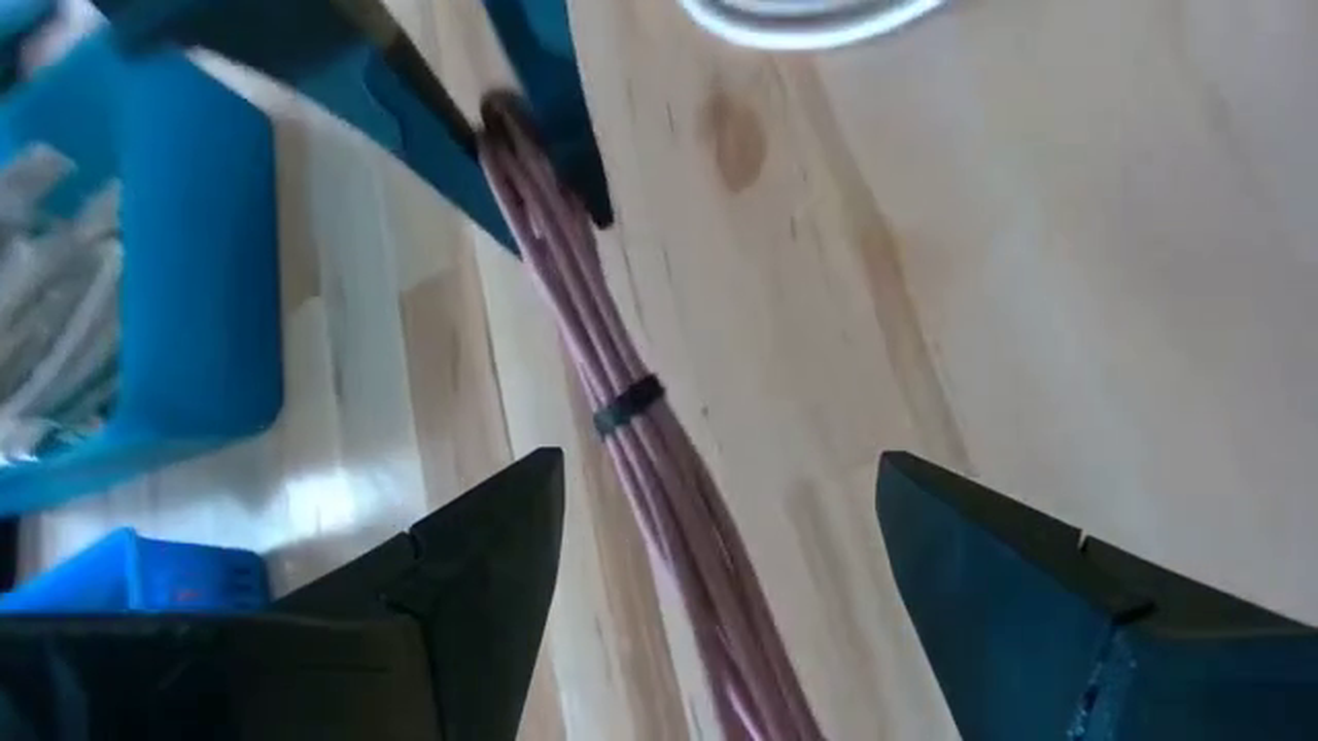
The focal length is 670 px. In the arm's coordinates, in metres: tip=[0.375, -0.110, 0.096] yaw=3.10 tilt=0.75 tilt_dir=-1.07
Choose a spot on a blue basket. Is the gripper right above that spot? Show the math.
Blue basket: pixel (153, 126)
Spot straight below the gripper: (725, 494)
Error right in the picture ≈ -0.250 m
Error up in the picture ≈ 0.161 m
Picture right, in the arm's axes = (cos(yaw), sin(yaw)) = (cos(3.10), sin(3.10)) = (-0.999, 0.042)
Picture up, in the arm's axes = (-sin(yaw), cos(yaw)) = (-0.042, -0.999)
Move = error right × picture right + error up × picture up = -0.250 × (-0.999, 0.042) + 0.161 × (-0.042, -0.999) = (0.243, -0.171) m
Goal = tip + move = (0.375, -0.110) + (0.243, -0.171) = (0.618, -0.281) m
Length of the move = √(0.243² + (-0.171)²) = 0.297 m
Lined up (within 0.02 m)? 0.297 ≥ 0.02, so no
